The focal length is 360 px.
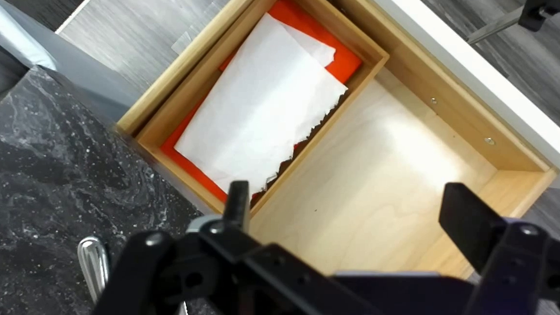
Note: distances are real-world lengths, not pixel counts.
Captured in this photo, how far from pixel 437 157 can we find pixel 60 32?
1.212 metres

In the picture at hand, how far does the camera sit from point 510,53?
110.4 centimetres

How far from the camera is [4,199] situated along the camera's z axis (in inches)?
11.49

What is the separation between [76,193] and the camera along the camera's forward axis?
293 millimetres

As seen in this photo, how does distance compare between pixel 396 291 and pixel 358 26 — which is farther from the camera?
pixel 358 26

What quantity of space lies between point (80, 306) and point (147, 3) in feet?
3.589

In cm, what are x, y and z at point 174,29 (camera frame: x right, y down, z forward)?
(-34.1, -41.3, 115.5)

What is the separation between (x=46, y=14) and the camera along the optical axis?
1.150 meters

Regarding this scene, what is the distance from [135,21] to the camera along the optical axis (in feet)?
3.784

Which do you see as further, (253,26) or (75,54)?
(75,54)

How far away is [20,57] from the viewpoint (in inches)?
18.06

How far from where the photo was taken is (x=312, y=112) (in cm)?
43.0

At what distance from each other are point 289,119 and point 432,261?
0.241 m

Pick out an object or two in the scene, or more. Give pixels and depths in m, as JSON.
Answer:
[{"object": "drawer", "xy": [350, 192], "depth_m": 0.451}, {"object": "white sheet", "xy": [258, 99], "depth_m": 0.429}]

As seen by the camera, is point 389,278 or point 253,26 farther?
point 253,26

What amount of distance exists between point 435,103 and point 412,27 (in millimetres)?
110

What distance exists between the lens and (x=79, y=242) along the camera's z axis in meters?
0.292

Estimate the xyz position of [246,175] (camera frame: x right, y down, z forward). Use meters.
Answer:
(-0.041, 0.021, 0.431)
